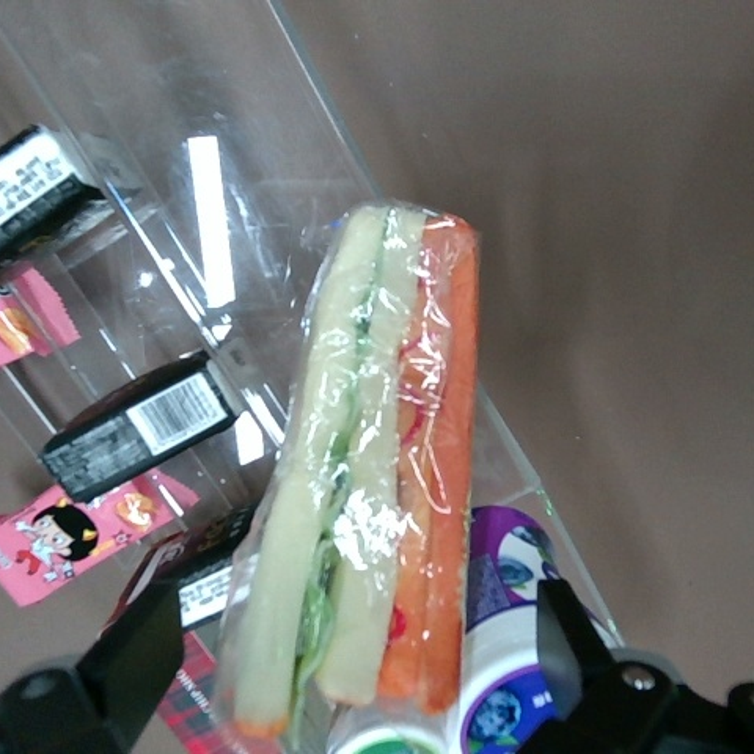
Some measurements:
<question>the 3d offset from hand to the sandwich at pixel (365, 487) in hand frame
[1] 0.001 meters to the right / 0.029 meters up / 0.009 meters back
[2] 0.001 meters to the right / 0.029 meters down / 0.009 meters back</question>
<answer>1</answer>
